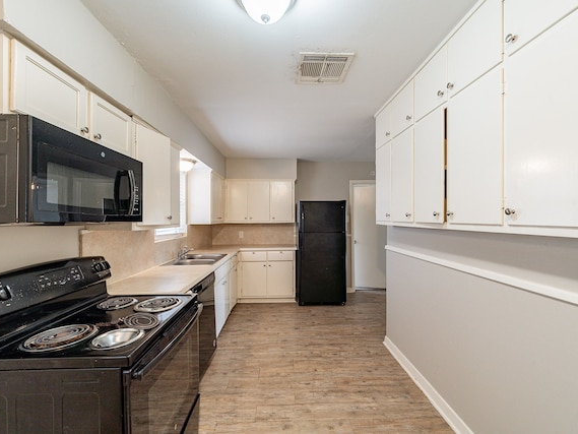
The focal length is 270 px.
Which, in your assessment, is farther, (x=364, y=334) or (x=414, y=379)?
(x=364, y=334)

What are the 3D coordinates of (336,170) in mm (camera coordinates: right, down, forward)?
(922, -904, 5158)

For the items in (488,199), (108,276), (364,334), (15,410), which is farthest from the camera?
(364,334)

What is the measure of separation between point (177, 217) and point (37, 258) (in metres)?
1.12

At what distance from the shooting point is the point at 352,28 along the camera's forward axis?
1.57m

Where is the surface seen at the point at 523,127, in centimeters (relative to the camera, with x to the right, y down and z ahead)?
(100, -38, 115)

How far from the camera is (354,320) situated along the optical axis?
3.62 meters

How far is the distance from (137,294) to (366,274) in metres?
4.33

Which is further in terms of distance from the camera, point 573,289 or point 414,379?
point 414,379

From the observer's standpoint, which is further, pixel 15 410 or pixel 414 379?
pixel 414 379

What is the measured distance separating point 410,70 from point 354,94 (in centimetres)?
49

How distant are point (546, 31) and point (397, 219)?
152 cm

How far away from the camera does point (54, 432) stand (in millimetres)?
877

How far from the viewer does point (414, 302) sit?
227 cm

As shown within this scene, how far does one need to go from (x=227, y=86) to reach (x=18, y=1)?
4.45 ft

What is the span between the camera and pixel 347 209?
16.8 ft

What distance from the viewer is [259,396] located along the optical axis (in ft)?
6.80

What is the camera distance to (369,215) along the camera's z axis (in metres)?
5.15

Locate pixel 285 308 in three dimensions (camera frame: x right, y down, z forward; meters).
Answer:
(-0.05, 1.43, 4.14)

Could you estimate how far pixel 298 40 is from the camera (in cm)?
166

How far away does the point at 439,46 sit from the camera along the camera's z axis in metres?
1.74

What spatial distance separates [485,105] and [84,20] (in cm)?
210

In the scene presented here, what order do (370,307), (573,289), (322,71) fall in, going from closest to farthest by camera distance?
(573,289) → (322,71) → (370,307)
